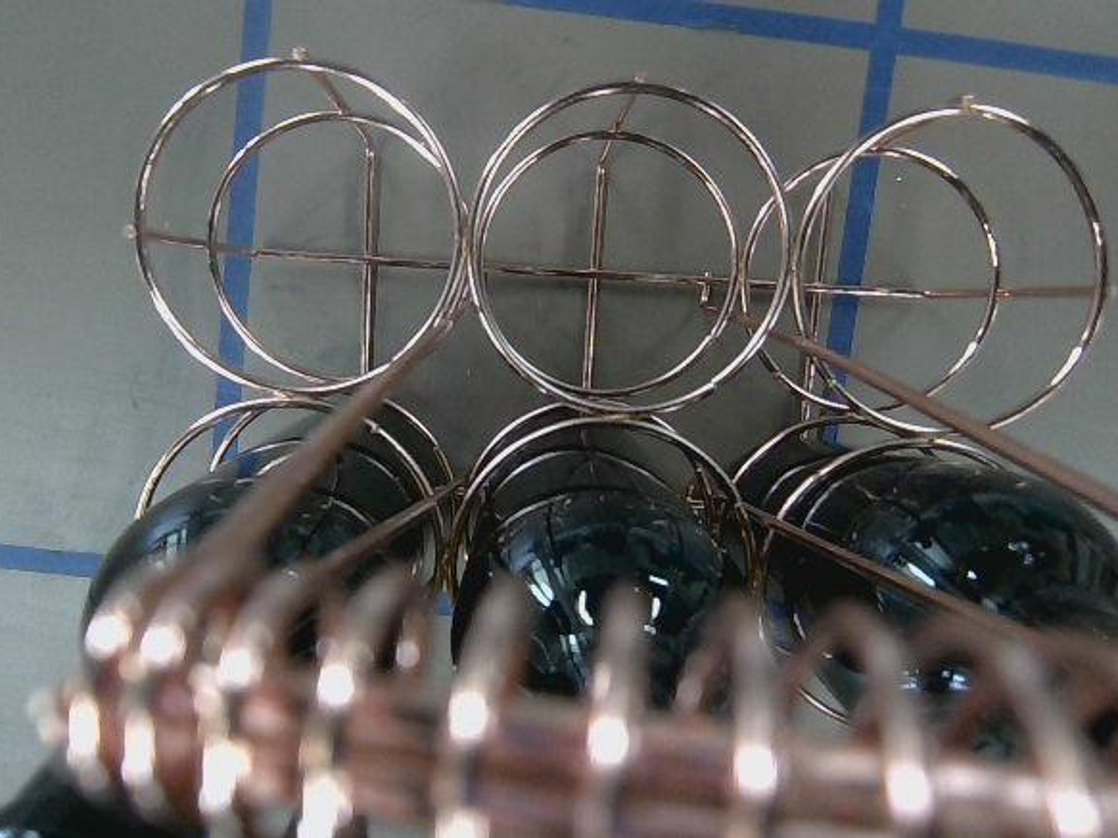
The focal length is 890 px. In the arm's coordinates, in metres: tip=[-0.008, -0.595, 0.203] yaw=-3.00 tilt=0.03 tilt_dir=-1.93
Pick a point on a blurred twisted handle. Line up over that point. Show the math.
Blurred twisted handle: at (585, 748)
Going straight down, the gripper lands at: (585, 731)
Error right in the picture ≈ -0.006 m
Error up in the picture ≈ 0.030 m
Picture right, in the arm's axes = (cos(yaw), sin(yaw)) = (cos(-3.00), sin(-3.00)) = (-0.990, -0.141)
Picture up, in the arm's axes = (-sin(yaw), cos(yaw)) = (0.141, -0.990)
Move = error right * picture right + error up * picture up = -0.006 * (-0.990, -0.141) + 0.030 * (0.141, -0.990) = (0.010, -0.029) m
New position = tip + move = (-0.008, -0.595) + (0.010, -0.029) = (0.002, -0.624) m
Distance to move = sqrt(0.010^2 + (-0.029)^2) = 0.031 m
Lined up before moving (within 0.02 m)? 0.031 >= 0.02, so no
